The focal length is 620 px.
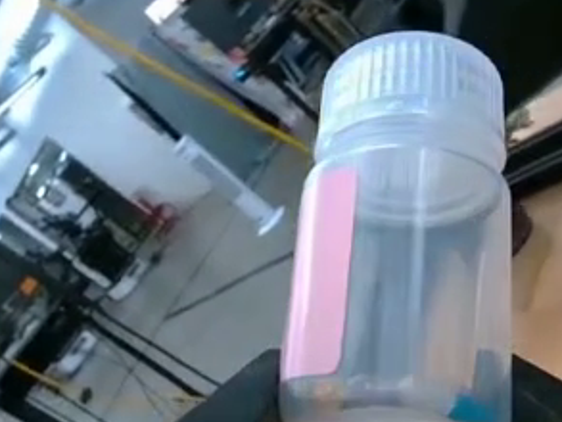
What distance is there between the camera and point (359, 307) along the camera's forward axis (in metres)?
0.08

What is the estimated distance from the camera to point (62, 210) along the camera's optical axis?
13.340ft

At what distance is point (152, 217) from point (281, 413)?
4.36 m

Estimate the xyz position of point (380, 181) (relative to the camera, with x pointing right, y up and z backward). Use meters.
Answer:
(0.014, 0.004, -0.088)

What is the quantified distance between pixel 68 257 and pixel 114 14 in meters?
1.58

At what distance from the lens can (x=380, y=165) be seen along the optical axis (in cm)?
8.9

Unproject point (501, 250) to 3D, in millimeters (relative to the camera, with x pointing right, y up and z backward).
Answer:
(32, -6, -88)

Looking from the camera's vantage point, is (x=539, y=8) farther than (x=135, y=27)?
No

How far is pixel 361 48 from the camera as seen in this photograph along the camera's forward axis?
102 mm

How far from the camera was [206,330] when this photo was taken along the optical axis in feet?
12.11

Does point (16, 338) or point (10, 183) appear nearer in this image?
point (16, 338)

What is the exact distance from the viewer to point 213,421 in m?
0.07

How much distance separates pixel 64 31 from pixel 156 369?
7.786 ft

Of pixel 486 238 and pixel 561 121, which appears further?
pixel 561 121

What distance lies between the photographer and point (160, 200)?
4.32m

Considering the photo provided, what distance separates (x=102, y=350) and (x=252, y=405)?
331.0 cm

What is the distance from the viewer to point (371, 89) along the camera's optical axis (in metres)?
0.10
